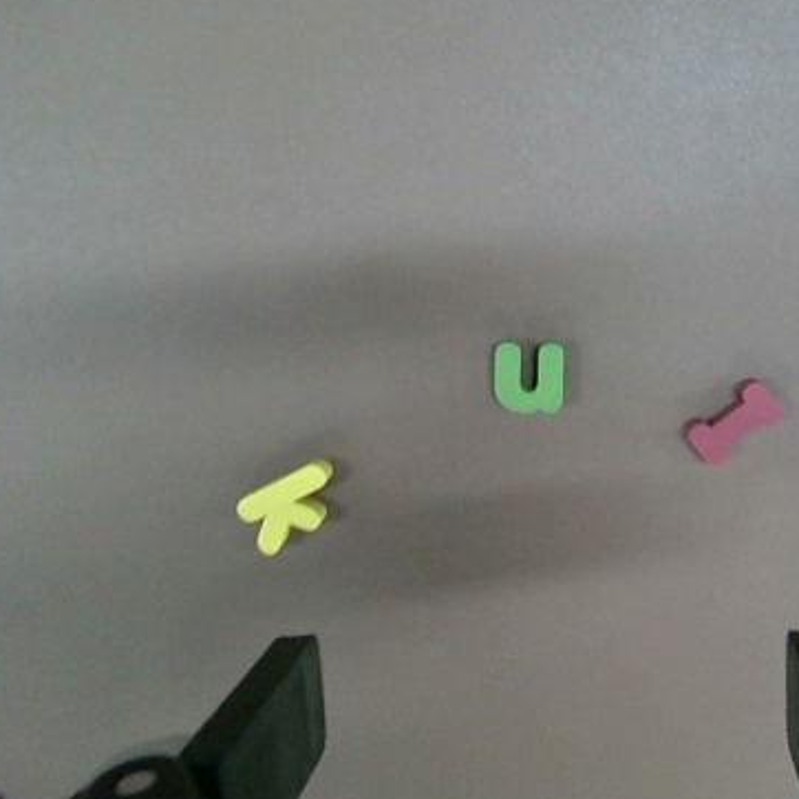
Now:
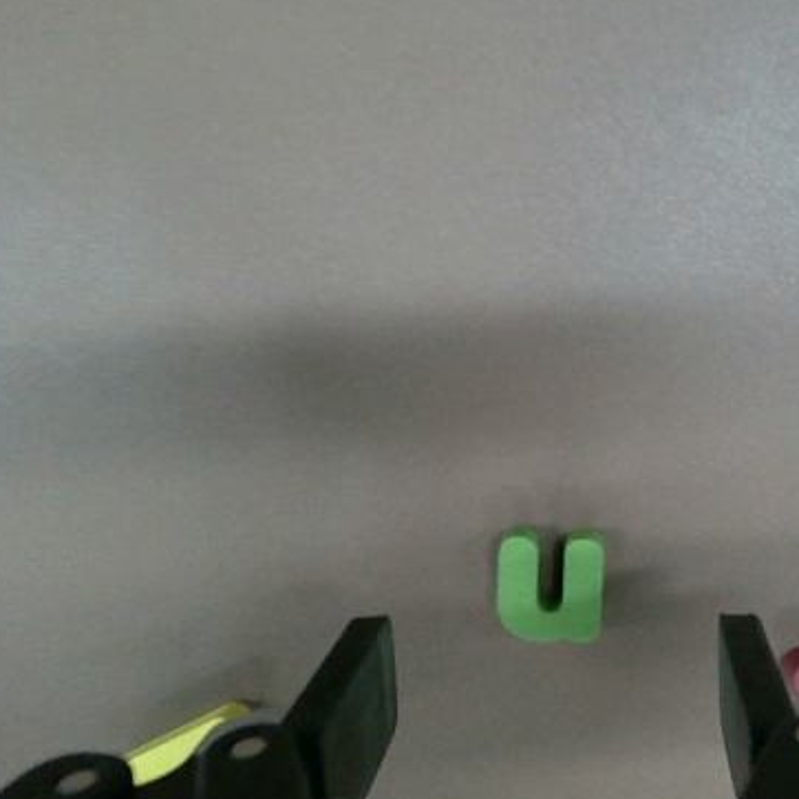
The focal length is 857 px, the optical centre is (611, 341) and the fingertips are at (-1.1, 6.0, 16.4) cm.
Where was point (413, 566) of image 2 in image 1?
[436, 366]
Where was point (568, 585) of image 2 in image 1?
[541, 374]
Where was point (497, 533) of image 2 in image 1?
[492, 341]
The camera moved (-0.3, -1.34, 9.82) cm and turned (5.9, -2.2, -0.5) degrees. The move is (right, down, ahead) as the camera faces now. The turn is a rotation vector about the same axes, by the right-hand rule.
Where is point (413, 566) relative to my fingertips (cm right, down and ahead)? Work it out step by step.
In image 1: (436, 366)
Lens distortion: small
Without the rotation = (436, 366) rotated by (-5.9, 2.2, 0.5) degrees = (468, 453)
Parallax in y = 453 − 566 = -113 px
Pixels from centre = 453 − 341 = 112 px
Depth = (focal length × move down − pixels from centre × move ahead) ÷ parallax = (857 × (-1.34) − 112 × 9.82) ÷ (-113) = (-1148.38 − 1099.84) ÷ (-113) = -2248.22 ÷ (-113) = 19.9 cm
Right of the camera = (x − centre x) × depth ÷ focal length = (413 − 611) × 19.9 ÷ 857 = -4.6 cm
Down from the camera = (y − centre y) × depth ÷ focal length = (566 − 341) × 19.9 ÷ 857 = 5.2 cm
From the fingertips = (right, down, depth) − fingertips = (-4.6, 5.2, 19.9) − (-1.1, 6.0, 16.4) = (-3.5, -0.8, 3.5) cm
Between the fingers? no
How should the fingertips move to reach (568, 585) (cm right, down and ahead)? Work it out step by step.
In image 1: (541, 374)
Lens distortion: small
Without the rotation = (541, 374) rotated by (-5.9, 2.2, 0.5) degrees = (573, 462)
Parallax in y = 462 − 585 = -123 px
Pixels from centre = 462 − 341 = 121 px
Depth = (focal length × move down − pixels from centre × move ahead) ÷ parallax = (857 × (-1.34) − 121 × 9.82) ÷ (-123) = (-1148.38 − 1188.22) ÷ (-123) = -2336.6 ÷ (-123) = 19.0 cm
Right of the camera = (x − centre x) × depth ÷ focal length = (568 − 611) × 19.0 ÷ 857 = -1.0 cm
Down from the camera = (y − centre y) × depth ÷ focal length = (585 − 341) × 19.0 ÷ 857 = 5.4 cm
From the fingertips = (right, down, depth) − fingertips = (-1.0, 5.4, 19.0) − (-1.1, 6.0, 16.4) = (0.1, -0.6, 2.6) cm
Between the fingers? no
